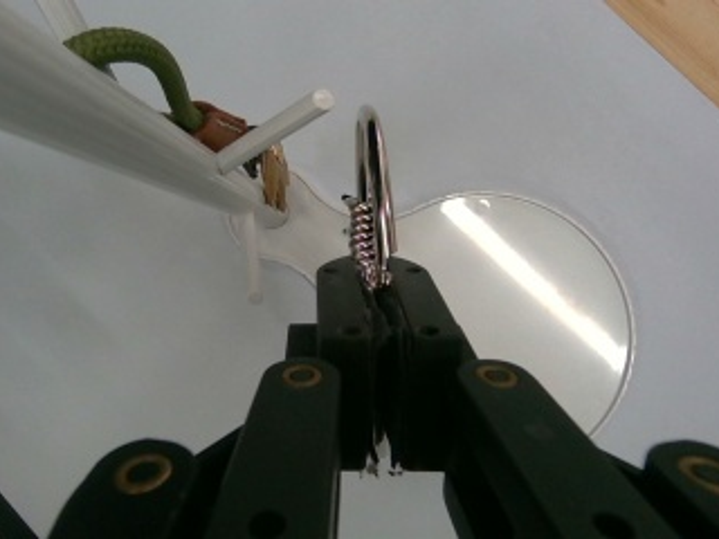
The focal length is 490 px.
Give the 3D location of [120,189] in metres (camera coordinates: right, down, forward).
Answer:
(-0.159, -0.053, 0.314)

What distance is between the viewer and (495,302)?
28.9 centimetres

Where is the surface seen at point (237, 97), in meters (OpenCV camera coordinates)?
(-0.079, -0.110, 0.308)

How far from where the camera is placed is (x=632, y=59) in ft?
0.961

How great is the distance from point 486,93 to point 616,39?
0.079 metres

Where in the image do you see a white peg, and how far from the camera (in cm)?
(272, 126), 15.0 cm

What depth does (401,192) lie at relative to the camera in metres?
0.302

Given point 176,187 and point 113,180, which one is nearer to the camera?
point 176,187

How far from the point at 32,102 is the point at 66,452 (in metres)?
0.318

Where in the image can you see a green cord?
[135, 55]

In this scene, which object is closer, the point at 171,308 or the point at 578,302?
the point at 578,302

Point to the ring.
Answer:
(369, 169)

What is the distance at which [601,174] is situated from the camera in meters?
0.295

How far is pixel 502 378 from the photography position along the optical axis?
0.244 ft

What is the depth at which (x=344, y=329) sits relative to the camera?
3.29 inches

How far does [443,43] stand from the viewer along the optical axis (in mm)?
299

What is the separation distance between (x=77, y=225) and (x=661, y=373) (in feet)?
1.235

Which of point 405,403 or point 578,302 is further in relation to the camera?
point 578,302

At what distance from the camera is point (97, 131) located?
9.9 cm

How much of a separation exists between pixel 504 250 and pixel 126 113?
23.0 centimetres
